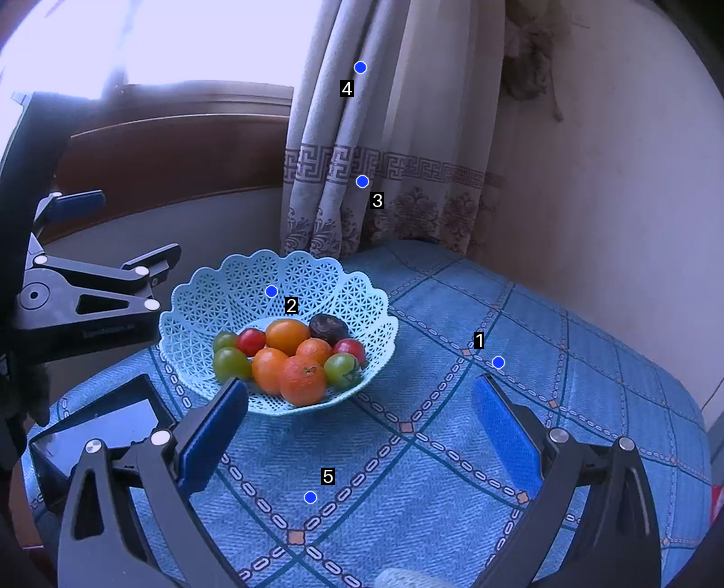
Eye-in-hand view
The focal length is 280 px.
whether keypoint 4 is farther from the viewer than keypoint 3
No

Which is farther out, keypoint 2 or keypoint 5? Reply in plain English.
keypoint 2

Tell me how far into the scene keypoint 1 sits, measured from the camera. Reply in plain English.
29.2 cm, roughly.

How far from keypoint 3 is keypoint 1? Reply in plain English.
Around 30.8 cm.

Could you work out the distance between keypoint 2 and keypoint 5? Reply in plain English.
Straight line: 22.8 cm.

